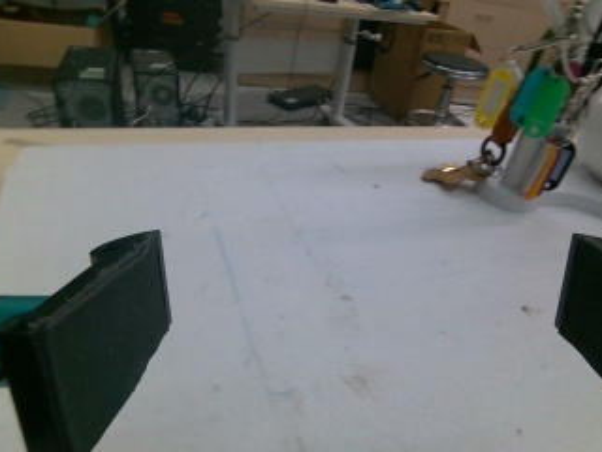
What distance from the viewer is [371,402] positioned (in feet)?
0.593

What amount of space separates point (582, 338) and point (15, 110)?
2.271 metres

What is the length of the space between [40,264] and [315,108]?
86.85 inches

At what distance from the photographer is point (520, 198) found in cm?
34.3

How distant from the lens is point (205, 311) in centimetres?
21.1

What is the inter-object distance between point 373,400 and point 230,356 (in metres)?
0.068

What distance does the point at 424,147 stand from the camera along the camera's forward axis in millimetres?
442

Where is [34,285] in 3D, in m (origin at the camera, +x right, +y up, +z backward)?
(-0.133, -0.030, -0.210)

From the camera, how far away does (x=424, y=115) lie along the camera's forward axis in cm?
216.1

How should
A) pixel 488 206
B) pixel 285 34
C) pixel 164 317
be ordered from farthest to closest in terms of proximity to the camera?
pixel 285 34 → pixel 488 206 → pixel 164 317

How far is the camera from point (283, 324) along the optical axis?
0.211 m

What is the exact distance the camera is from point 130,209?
27.4cm

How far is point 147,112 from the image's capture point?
154.0 cm

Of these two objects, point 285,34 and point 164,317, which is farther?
point 285,34

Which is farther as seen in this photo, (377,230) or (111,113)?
(111,113)

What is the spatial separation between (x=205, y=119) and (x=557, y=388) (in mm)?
1948

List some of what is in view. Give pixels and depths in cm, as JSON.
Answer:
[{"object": "brass-coloured key", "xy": [450, 174], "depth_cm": 37.4}]

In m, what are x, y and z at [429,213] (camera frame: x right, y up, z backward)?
(0.106, 0.010, -0.329)
